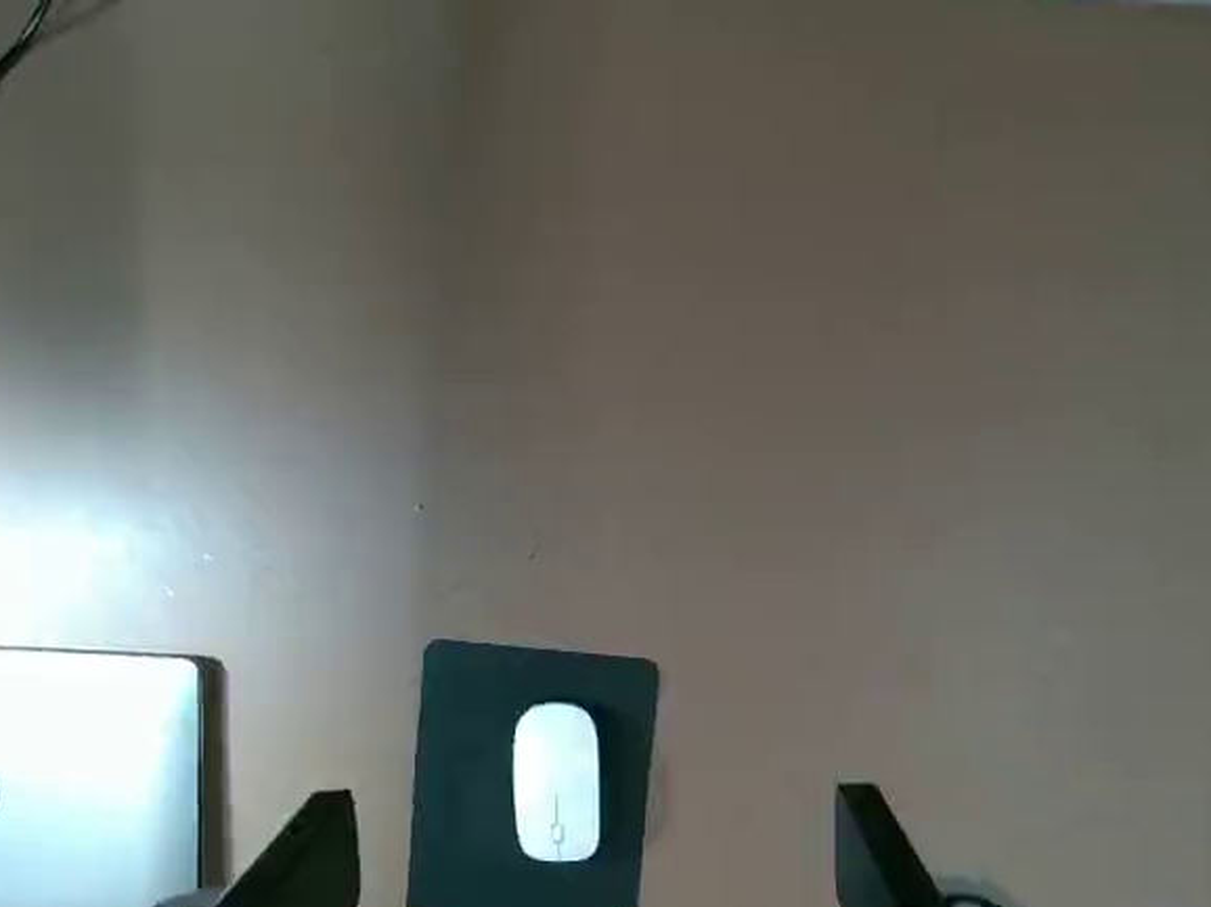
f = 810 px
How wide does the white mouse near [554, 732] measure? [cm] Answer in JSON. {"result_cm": 5.5}
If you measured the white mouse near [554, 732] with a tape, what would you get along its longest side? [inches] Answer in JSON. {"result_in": 4.3}
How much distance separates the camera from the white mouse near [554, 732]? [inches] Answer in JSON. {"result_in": 20.9}
